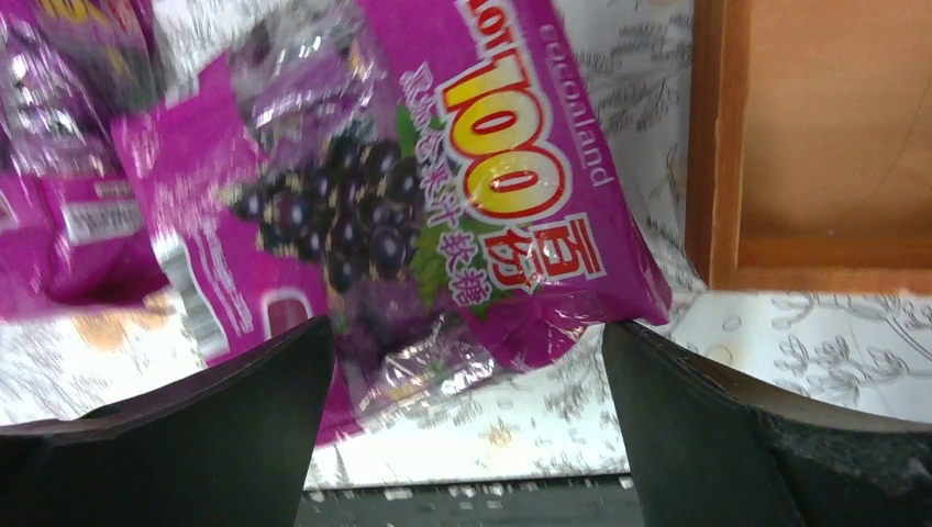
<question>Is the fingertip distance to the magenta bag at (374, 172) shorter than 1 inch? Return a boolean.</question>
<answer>False</answer>
